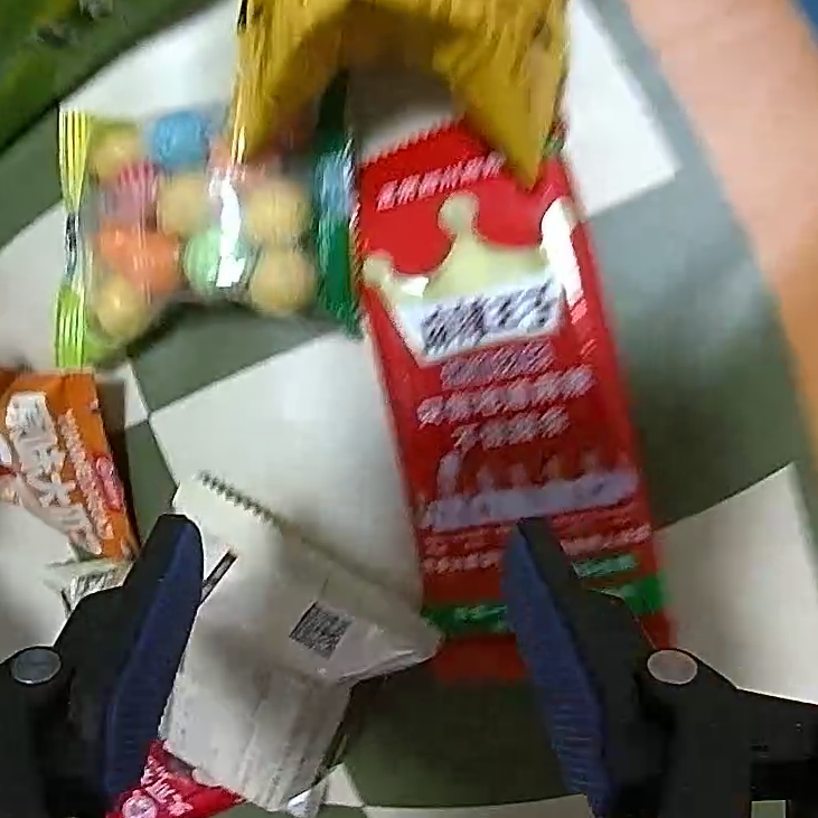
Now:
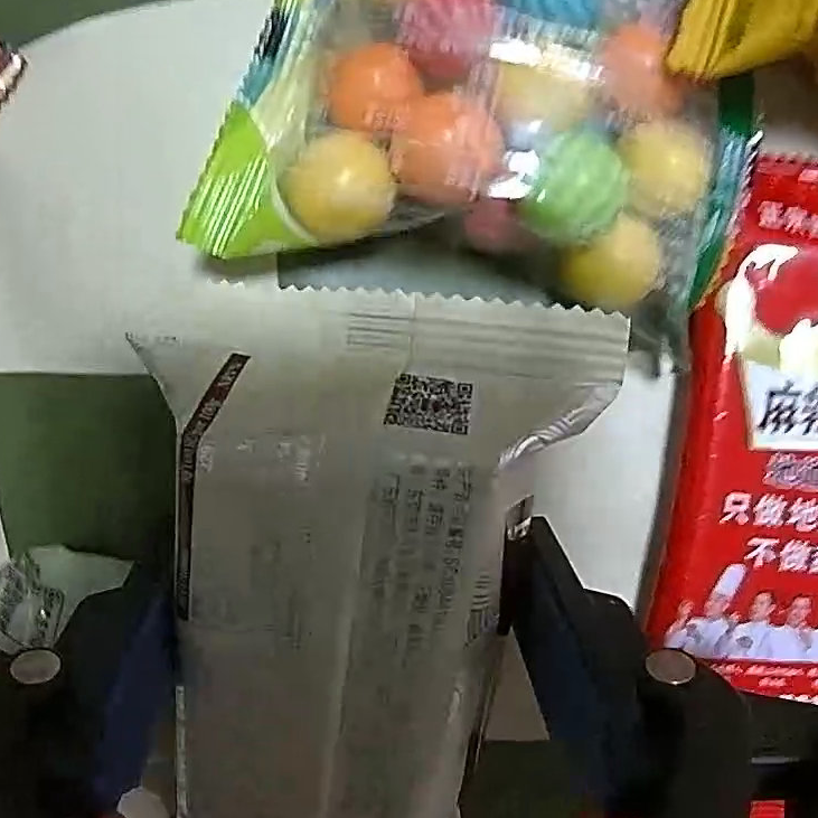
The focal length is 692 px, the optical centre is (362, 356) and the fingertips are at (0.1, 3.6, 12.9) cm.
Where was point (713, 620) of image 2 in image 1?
[449, 498]
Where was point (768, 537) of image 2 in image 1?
[466, 425]
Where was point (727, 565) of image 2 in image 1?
[442, 456]
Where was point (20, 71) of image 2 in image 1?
out of view
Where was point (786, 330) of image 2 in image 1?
[423, 271]
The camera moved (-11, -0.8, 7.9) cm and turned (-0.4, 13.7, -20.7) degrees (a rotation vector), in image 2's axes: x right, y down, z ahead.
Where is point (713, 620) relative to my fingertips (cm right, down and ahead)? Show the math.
Match in image 1: (449, 498)
Lens distortion: too large to triangulate
Estimated depth ≈ 11.5 cm
Right of the camera ≈ 6.8 cm
Down from the camera ≈ 5.1 cm
Offset = (right, down, depth) - fingertips = (6.8, 5.1, 11.5) - (0.1, 3.6, 12.9) = (6.7, 1.5, -1.4) cm
Is that point where the fingertips would close? no
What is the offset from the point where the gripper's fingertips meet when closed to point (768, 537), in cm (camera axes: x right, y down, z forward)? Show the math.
Match in image 1: (466, 425)
Lens distortion: too large to triangulate
Estimated depth ≈ 11.6 cm
Right of the camera ≈ 8.0 cm
Down from the camera ≈ 3.6 cm
Offset = (right, down, depth) - fingertips = (8.0, 3.6, 11.6) - (0.1, 3.6, 12.9) = (7.9, 0.0, -1.3) cm
Is that point where the fingertips would close? no
